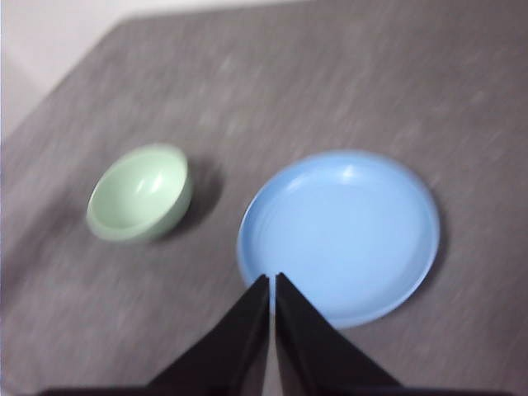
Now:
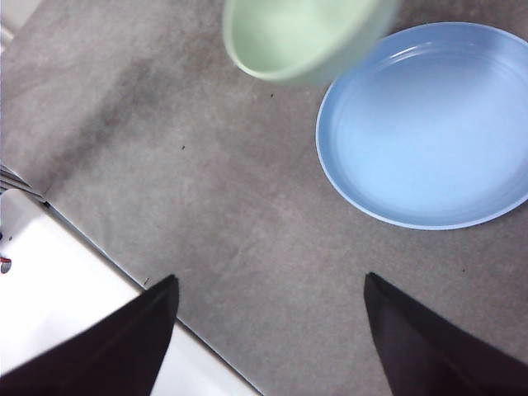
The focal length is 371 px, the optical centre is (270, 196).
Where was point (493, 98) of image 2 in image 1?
[375, 206]
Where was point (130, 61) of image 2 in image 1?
[67, 207]
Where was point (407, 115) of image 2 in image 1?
[313, 227]
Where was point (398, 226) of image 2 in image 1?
hidden
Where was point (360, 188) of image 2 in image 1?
hidden
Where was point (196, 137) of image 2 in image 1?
[131, 269]
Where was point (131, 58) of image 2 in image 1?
[68, 205]
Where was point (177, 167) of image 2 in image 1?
[112, 301]
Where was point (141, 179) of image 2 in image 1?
[75, 319]
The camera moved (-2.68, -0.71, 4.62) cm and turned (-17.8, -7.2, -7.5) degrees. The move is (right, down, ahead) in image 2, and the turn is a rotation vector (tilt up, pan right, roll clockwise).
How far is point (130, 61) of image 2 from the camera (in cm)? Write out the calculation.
Match in image 1: (67, 207)
Lens distortion: small
Corrected for the turn = (67, 207) rotated by (17.8, 7.2, 7.5) degrees = (124, 68)
Disparity in y = 68 - 61 = 7 px, too small to triangulate
Depth by eye ≈ 53.8 cm
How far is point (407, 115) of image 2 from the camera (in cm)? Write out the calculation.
Match in image 1: (313, 227)
Lens distortion: small
Corrected for the turn = (313, 227) rotated by (17.8, 7.2, 7.5) degrees = (366, 119)
Disparity in x = 366 - 407 = -41 px
Pixels from centre = 366 - 270 = 96 px
Depth = (focal length * move right - pixels from centre * move ahead) / disparity = (371 * (-2.68) - 96 * 4.62) / (-41) = (-994.28 - 443.52) / (-41) = -1437.8 / (-41) = 35.1 cm
